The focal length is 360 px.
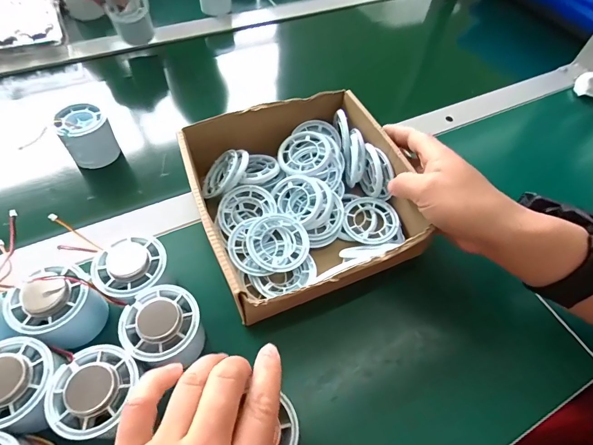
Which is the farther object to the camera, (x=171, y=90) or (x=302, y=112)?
(x=171, y=90)

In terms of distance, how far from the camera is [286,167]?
14.83 inches

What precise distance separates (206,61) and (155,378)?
1048mm

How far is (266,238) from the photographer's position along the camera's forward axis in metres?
0.344

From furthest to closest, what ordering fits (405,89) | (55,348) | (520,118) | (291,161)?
1. (405,89)
2. (520,118)
3. (291,161)
4. (55,348)

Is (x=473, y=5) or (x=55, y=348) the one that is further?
(x=473, y=5)

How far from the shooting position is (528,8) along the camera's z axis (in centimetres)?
69.7

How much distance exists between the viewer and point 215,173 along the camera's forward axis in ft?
1.263

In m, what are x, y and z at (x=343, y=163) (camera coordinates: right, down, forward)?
(0.051, -0.066, 0.394)

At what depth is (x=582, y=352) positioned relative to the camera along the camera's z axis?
1.065ft

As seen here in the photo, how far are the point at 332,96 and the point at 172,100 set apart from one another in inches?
31.16

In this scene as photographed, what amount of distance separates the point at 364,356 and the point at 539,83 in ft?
1.895

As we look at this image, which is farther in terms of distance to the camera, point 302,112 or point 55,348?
point 302,112

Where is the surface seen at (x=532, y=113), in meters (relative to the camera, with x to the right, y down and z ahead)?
(0.421, -0.195, 0.636)

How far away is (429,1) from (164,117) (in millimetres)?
755

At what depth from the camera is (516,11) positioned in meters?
0.718

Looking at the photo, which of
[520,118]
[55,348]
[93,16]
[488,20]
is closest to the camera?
[55,348]

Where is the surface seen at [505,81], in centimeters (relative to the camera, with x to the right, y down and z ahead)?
(42.4, -28.6, 72.4)

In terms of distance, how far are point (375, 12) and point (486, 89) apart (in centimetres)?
31.0

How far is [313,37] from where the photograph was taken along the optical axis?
3.107 feet

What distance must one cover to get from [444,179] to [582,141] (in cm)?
48.7

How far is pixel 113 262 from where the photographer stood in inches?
11.03

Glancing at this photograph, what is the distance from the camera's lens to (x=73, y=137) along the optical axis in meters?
0.370
